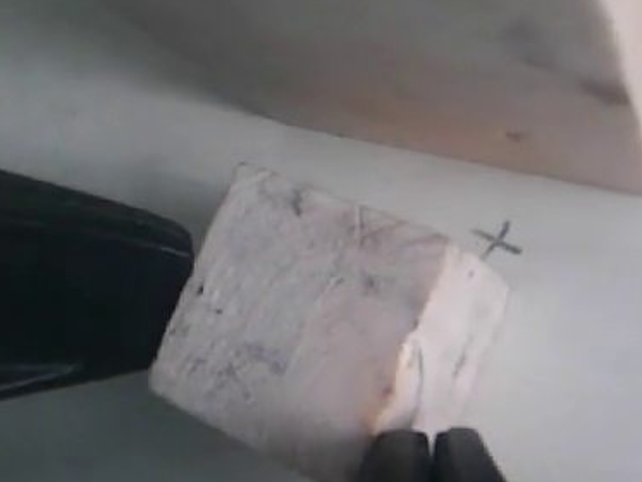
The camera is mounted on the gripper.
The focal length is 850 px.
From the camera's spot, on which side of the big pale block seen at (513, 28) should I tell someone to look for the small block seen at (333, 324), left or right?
Left.
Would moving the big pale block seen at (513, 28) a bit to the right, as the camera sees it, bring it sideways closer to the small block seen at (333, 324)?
No.
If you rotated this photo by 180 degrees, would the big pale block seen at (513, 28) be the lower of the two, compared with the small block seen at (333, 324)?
Yes.
